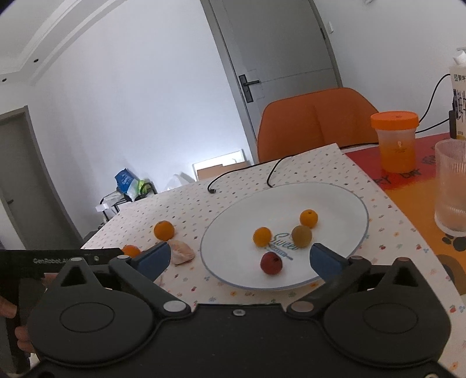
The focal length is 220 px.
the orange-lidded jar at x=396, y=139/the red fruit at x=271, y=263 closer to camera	red fruit
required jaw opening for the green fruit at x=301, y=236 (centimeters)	2.5
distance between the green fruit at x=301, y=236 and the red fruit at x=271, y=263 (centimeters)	5.4
